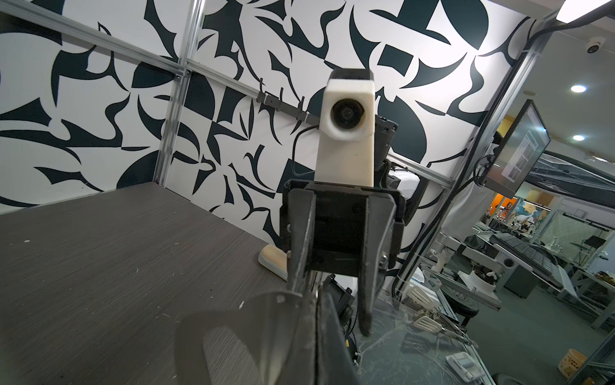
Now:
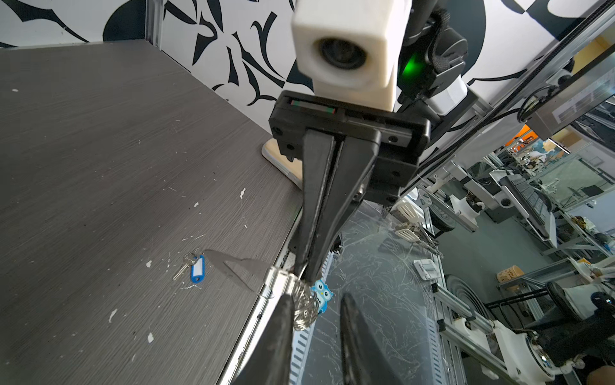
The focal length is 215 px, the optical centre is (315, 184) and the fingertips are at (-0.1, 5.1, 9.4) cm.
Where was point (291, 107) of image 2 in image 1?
[297, 190]
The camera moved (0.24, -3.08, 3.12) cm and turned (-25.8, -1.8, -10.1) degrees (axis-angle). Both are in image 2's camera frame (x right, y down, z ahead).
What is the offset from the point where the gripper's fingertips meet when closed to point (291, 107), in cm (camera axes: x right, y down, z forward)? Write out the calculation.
Match in image 1: (297, 190)
Lens distortion: small, but non-square pixels can throw off triangulation
Estimated depth ~ 13.9 cm
Right of the camera ~ -1.6 cm
Down from the camera ~ -4.6 cm
From the fingertips = (right, down, depth) - fingertips = (-1.6, -4.6, 13.9) - (-0.1, 5.1, 9.4) = (-1.5, -9.7, 4.5) cm
Between the fingers? no
